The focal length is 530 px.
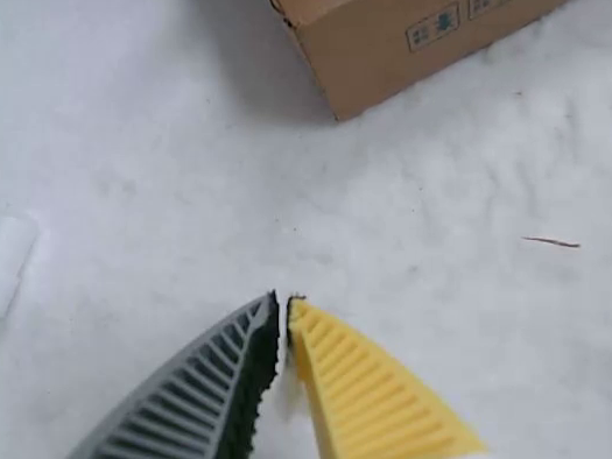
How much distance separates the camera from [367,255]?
17.0 cm

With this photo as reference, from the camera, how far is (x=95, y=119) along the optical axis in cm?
23.3

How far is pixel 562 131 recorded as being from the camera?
163 millimetres

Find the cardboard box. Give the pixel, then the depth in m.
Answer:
(428, 6), 0.155 m

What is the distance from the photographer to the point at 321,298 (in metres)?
0.170

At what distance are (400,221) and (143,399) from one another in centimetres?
10.1

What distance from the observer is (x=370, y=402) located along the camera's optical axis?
0.100 m

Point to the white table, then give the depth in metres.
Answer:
(498, 322), 0.150 metres

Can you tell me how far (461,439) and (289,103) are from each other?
145mm

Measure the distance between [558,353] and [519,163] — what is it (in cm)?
5.8

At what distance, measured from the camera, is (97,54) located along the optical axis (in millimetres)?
248

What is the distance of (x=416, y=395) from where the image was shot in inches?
3.92

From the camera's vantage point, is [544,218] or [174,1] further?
[174,1]

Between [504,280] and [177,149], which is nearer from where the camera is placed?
[504,280]

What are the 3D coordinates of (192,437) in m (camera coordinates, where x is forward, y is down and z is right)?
(0.091, 0.036, -0.019)

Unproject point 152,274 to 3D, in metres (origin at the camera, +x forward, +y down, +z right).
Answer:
(0.195, 0.016, -0.057)

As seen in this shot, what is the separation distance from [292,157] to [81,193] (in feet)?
0.307

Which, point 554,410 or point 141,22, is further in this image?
point 141,22

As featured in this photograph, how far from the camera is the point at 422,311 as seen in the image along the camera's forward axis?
0.158 meters
